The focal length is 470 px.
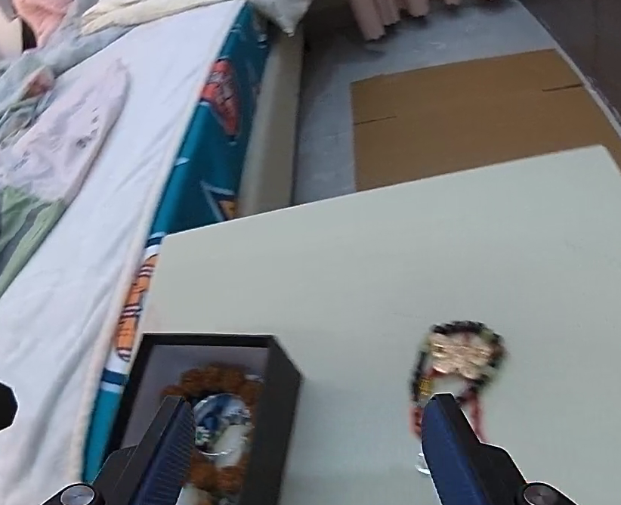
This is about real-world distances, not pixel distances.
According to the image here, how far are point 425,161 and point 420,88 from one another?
0.337 m

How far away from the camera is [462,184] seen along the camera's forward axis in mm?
386

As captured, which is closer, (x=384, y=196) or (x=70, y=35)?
(x=384, y=196)

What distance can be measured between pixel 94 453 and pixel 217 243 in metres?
0.223

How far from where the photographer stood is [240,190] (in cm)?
78.3

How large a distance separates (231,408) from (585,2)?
126.7 centimetres

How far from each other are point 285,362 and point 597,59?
1197 mm

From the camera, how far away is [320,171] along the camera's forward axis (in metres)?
1.188

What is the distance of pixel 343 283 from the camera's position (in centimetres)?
36.2

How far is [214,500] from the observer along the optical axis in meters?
0.261

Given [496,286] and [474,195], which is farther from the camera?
[474,195]

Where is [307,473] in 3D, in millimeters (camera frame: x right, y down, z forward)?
(-1, 140, 273)

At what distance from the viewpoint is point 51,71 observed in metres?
1.152

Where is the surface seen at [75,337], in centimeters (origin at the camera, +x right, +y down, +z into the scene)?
(-23.5, 8.2, 41.7)

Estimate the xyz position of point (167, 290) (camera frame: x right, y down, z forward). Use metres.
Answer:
(-0.134, 0.035, 0.420)

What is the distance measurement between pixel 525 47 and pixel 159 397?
1.489 metres

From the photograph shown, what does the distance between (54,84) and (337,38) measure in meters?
1.047

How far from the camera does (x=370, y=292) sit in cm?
34.8

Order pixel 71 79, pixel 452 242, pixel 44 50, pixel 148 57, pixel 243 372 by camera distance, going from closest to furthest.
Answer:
pixel 243 372
pixel 452 242
pixel 148 57
pixel 71 79
pixel 44 50

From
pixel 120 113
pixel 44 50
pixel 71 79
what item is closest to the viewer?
pixel 120 113

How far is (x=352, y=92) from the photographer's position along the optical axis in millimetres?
1389

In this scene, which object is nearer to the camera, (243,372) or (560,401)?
(560,401)

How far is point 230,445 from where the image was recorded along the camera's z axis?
0.940 ft
